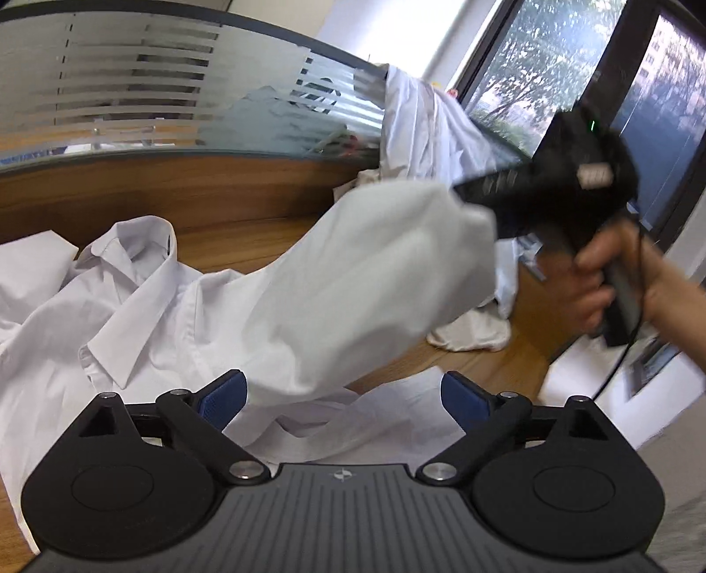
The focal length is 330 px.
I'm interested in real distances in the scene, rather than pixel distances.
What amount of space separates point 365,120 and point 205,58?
14.60 inches

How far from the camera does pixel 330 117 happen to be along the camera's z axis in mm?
554

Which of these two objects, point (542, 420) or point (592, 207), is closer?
point (542, 420)

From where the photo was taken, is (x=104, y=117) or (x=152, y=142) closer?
(x=104, y=117)

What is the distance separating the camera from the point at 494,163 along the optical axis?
0.66 metres

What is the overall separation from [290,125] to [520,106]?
5.470 feet

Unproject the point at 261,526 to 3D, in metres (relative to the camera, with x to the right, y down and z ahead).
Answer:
(-0.014, 0.038, 0.045)

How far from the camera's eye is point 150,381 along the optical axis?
28.9cm

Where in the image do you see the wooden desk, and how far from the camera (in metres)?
(247, 238), 0.562 metres

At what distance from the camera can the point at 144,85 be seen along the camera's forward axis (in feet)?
0.96

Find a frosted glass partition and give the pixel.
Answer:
[155,88]

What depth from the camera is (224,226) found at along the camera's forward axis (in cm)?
55.9

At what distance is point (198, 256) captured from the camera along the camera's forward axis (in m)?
0.48

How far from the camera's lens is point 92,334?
0.27 metres

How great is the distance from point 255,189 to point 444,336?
16.70 inches

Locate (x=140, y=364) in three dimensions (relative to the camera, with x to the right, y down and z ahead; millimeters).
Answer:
(-211, 67, 291)

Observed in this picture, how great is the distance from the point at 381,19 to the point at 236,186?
48.39 inches

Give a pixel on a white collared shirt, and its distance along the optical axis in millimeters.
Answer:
(146, 304), 303 millimeters

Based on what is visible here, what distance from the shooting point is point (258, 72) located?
0.39m
